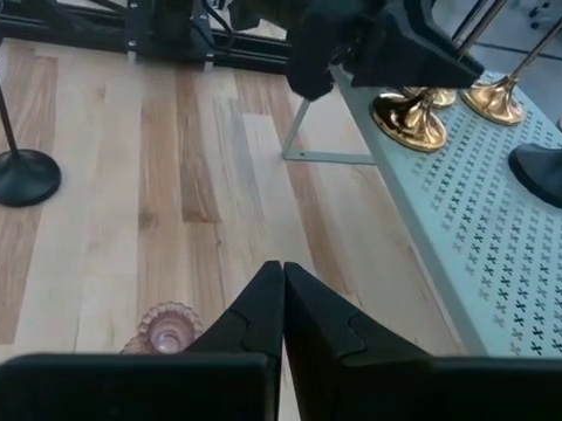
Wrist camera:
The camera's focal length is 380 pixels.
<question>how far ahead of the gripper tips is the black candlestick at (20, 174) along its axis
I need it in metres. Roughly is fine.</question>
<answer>About 0.24 metres.</answer>
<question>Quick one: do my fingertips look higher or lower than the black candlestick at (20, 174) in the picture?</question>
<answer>In the picture, the fingertips appear lower than the black candlestick at (20, 174).</answer>
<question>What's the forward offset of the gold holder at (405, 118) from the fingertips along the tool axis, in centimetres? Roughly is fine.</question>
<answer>It's 21 centimetres.</answer>
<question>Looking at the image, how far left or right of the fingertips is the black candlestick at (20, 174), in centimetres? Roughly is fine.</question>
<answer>22 centimetres to the left, more or less.</answer>
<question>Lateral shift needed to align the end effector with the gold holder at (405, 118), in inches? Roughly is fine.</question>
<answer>It's 5 inches to the right.</answer>
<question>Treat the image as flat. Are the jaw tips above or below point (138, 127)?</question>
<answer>The jaw tips appear below point (138, 127) in the image.</answer>
